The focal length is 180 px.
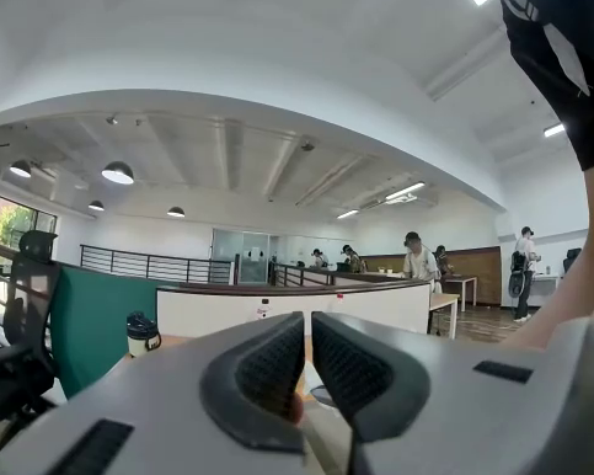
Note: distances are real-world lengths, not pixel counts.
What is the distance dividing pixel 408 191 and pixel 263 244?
4.48m

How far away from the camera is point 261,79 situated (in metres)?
1.05

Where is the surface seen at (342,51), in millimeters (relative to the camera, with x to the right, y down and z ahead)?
(462, -1925, 1368)

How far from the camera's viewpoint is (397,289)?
3.680 feet

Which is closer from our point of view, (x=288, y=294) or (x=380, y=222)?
(x=288, y=294)

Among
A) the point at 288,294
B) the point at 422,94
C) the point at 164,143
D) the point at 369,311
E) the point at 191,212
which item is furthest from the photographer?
the point at 191,212

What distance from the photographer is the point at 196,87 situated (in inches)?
35.35

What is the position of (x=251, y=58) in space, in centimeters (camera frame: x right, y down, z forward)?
(-36.6, -137.3, 105.8)

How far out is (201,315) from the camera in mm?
770

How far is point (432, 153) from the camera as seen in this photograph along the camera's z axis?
158.7 centimetres

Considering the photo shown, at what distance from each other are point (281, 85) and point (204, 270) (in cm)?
592.1

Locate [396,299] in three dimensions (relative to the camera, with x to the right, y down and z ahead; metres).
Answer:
(0.650, 0.418, 1.115)

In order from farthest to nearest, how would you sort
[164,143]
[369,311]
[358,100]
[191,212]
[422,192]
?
1. [191,212]
2. [422,192]
3. [164,143]
4. [358,100]
5. [369,311]

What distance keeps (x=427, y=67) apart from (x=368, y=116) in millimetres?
1572

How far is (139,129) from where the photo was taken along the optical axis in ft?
9.26

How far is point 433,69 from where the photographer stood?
1517 mm

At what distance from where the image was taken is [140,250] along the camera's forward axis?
4.94 meters

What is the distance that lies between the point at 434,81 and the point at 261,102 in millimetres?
2388

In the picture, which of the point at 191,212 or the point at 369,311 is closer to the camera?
the point at 369,311

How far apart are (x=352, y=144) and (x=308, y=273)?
2896 mm

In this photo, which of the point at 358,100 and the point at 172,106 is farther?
the point at 358,100

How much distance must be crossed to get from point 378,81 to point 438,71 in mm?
1148

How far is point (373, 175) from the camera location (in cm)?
436.5
